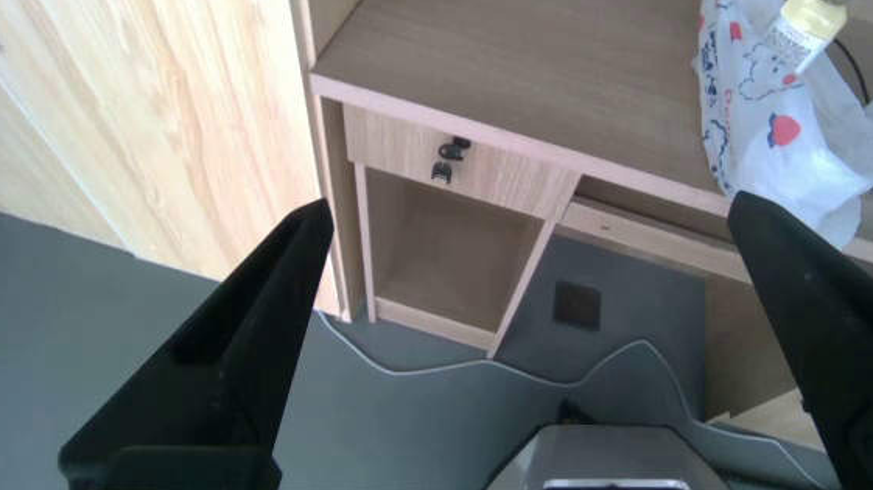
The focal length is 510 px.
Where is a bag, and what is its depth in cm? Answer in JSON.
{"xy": [752, 101], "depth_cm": 46.9}
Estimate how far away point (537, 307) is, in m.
1.221
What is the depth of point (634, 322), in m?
1.236
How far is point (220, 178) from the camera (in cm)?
73.3
